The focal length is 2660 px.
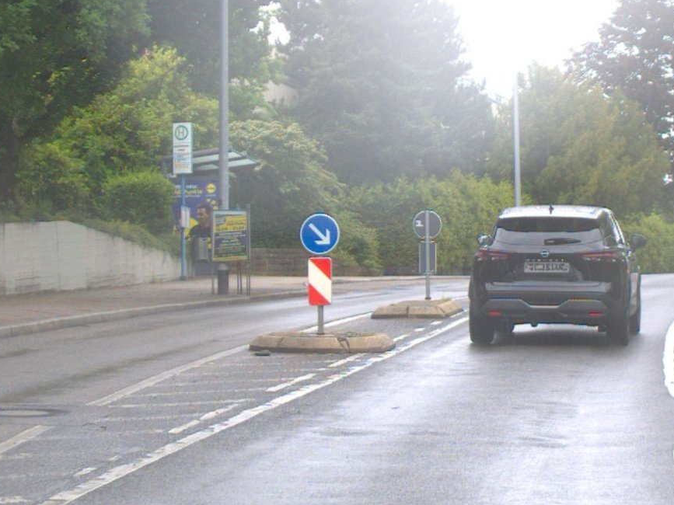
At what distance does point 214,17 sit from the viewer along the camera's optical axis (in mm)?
50841

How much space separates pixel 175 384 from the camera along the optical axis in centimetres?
2323

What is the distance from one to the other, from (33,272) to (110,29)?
20.3 ft

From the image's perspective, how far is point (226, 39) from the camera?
54.4m

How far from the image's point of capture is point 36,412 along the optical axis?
19912 millimetres

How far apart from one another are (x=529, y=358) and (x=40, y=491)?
14626 millimetres

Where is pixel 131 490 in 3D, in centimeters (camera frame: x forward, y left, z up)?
(1452, 112, -129)

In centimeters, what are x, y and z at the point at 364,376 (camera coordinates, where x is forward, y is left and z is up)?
(2501, -26, -116)

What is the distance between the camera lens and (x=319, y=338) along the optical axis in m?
28.5

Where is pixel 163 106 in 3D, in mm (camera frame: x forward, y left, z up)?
(61925, 4036, 3364)

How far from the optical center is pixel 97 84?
50.1 metres

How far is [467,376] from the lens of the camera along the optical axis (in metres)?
25.6

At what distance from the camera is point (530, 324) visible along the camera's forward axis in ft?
97.6

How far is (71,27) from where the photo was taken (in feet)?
148
